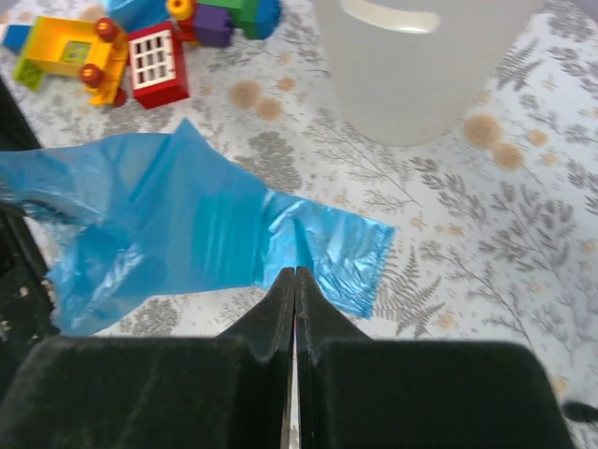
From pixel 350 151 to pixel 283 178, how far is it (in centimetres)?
8.5

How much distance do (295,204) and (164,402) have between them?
1.311 feet

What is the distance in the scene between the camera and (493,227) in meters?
0.389

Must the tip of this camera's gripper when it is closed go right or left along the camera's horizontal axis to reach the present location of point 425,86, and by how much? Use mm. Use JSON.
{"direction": "right", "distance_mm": 100}

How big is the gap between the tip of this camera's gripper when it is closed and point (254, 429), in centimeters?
10.1

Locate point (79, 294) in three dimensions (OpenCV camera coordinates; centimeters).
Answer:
(-8.3, 2.5, 13.8)

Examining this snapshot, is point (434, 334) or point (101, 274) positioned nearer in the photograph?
point (101, 274)

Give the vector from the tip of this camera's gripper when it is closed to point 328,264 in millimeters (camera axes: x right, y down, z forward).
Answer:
(33, 20, 256)

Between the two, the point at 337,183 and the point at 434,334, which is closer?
the point at 434,334

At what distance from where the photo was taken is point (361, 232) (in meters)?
0.408

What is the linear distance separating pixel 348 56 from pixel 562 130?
0.274 m

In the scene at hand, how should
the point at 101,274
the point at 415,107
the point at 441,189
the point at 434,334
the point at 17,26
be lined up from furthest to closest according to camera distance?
the point at 17,26 > the point at 441,189 > the point at 434,334 > the point at 415,107 > the point at 101,274

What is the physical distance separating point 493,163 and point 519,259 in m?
0.107

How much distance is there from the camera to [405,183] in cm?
41.3

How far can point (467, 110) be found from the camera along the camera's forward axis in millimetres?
417

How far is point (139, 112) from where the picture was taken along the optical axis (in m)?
0.488

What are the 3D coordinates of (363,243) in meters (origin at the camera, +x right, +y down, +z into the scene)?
(0.071, 0.017, 0.405)

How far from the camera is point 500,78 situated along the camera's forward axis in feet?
1.370

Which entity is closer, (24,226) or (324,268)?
(324,268)

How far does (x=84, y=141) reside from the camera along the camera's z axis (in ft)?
1.622

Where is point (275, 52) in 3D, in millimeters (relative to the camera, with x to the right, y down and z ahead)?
(-31, -227, 472)

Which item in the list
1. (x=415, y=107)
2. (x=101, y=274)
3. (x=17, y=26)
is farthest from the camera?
(x=17, y=26)

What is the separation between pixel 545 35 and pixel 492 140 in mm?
143

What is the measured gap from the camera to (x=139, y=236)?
0.150 m

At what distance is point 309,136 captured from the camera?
0.442m

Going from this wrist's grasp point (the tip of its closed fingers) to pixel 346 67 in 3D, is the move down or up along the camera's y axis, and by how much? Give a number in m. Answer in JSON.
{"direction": "up", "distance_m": 0.154}

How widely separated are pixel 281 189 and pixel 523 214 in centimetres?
26.6
